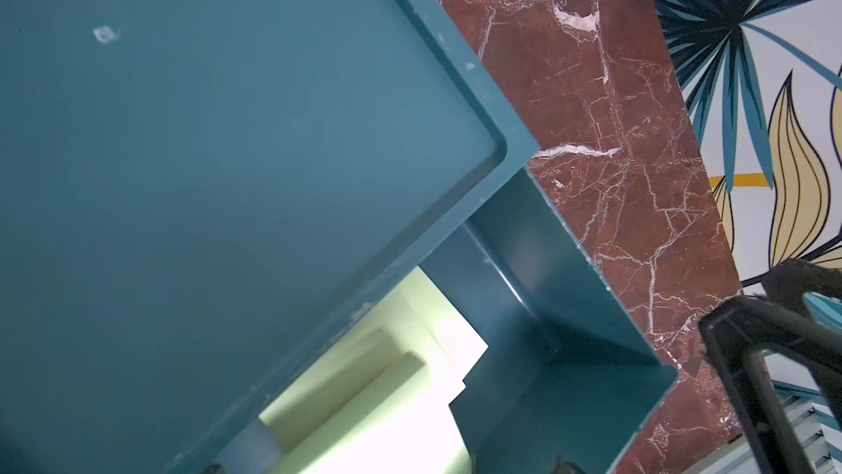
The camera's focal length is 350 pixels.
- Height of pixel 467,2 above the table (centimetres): 0
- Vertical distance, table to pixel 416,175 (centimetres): 22
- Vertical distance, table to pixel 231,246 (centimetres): 22
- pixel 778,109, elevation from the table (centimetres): 6
